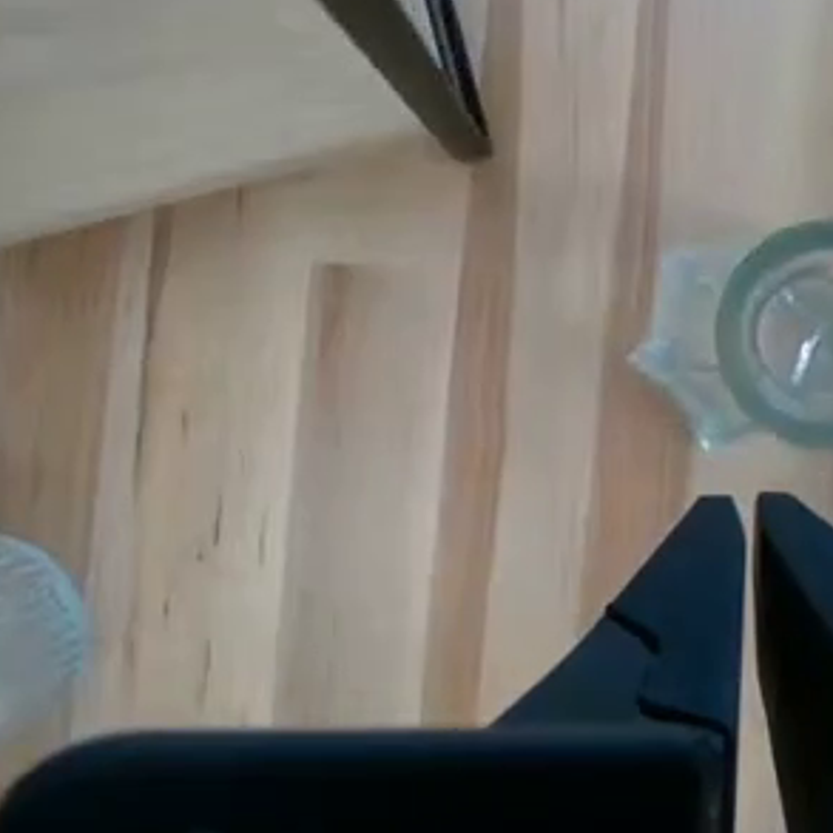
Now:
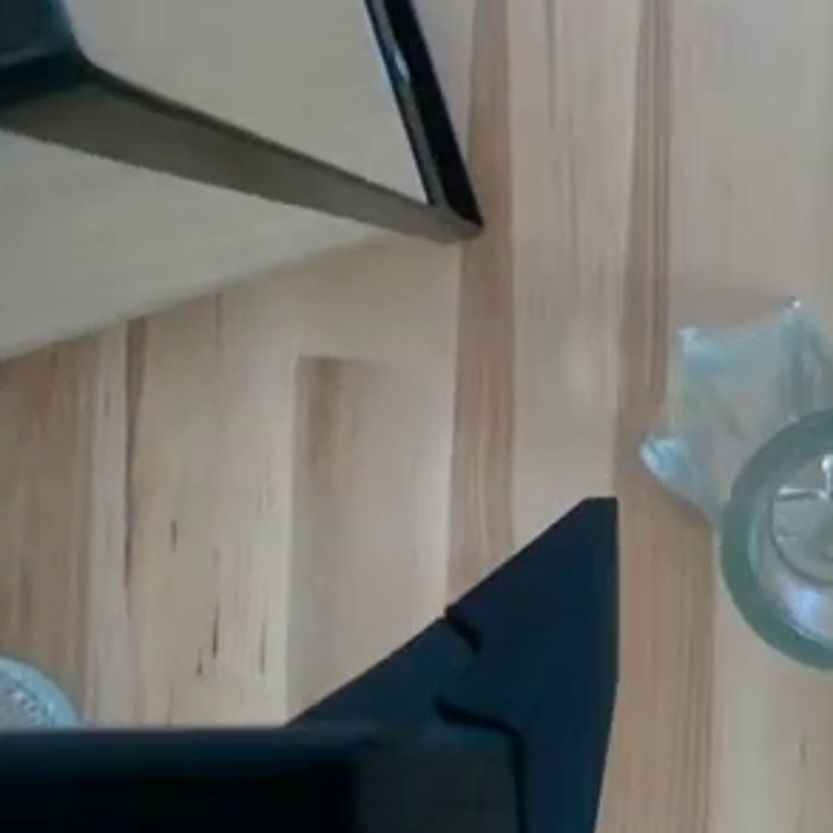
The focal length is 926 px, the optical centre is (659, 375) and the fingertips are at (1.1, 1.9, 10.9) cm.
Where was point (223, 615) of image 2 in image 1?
[226, 505]
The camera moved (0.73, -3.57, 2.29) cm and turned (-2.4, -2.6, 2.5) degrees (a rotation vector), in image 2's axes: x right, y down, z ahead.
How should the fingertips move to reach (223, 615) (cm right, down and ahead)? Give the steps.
Same point in image 1: (226, 505)
Lens distortion: small
Corrected for the turn = (226, 505) rotated by (2.4, 2.6, -2.5) degrees = (283, 481)
Parallax in y = 481 - 615 = -134 px
Pixels from centre = 481 - 375 = 106 px
Depth = (focal length · move down - pixels from centre · move ahead) / parallax = (926 · (-3.57) - 106 · 2.29) / (-134) = (-3305.82 - 242.74) / (-134) = -3548.56 / (-134) = 26.5 cm
Right of the camera ≈ -12.6 cm
Down from the camera ≈ 7.0 cm
From the fingertips = (right, down, depth) - fingertips = (-12.6, 7.0, 26.5) - (1.1, 1.9, 10.9) = (-13.7, 5.1, 15.6) cm
Would the fingertips close on that exact spot? no
